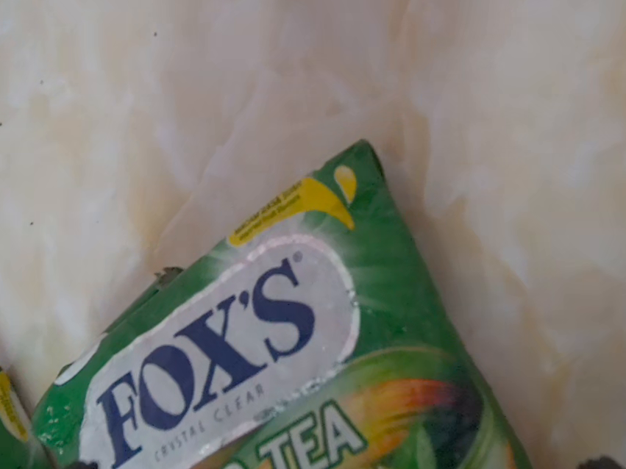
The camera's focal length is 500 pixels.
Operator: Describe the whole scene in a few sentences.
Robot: A green Fox's Crystal Clear candy packet lies at an angle on a cream, marble-patterned surface. Part of another green and yellow item shows at the left edge, and small dark shapes poke in along the bottom edge. The upper part of the surface is mostly empty apart from a few dark specks.
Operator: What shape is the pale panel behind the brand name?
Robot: It is a long shape with rounded ends.
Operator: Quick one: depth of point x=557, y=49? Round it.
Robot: 10 centimeters.
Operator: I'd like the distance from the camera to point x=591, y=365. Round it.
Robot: 11 centimeters.
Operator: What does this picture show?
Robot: It shows a green packet of Fox's sweets lying on a pale, marbled surface.
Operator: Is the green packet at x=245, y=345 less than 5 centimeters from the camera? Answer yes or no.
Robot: No.
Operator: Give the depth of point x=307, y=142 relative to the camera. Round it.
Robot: 14 centimeters.
